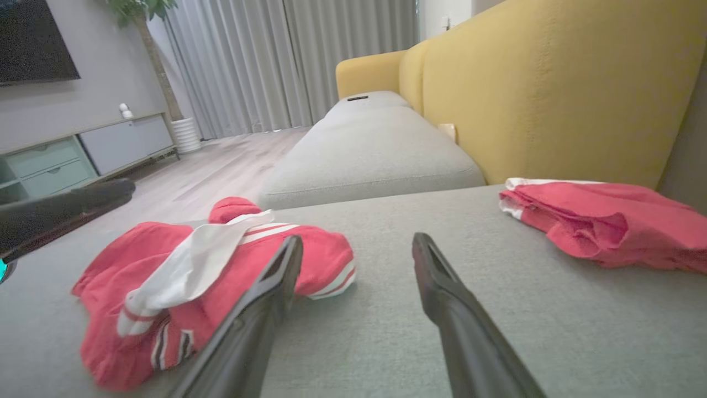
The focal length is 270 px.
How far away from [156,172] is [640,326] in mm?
3240

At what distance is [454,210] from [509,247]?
96 millimetres

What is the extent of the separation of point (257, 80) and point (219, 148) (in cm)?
109.3

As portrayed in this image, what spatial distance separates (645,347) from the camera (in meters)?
0.17

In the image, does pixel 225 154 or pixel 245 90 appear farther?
pixel 245 90

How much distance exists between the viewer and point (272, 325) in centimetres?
7.9

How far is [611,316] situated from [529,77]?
1.480ft

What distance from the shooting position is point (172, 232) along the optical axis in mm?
317

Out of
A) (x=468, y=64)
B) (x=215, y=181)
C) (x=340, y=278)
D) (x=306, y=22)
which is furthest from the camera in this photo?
(x=306, y=22)

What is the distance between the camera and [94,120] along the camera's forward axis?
7.682ft

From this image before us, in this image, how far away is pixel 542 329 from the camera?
0.621 ft

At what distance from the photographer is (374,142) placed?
2.554 ft

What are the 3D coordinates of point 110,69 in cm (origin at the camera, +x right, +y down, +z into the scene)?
(-235.6, -146.7, 251.7)

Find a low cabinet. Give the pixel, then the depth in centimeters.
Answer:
[83,154], 188.8 centimeters

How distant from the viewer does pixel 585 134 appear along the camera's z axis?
47.7cm

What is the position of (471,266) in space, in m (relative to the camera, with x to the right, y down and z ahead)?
(0.109, 0.042, 0.252)

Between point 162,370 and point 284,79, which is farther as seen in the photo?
point 284,79

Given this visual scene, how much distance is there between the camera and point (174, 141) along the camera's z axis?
283.6 centimetres
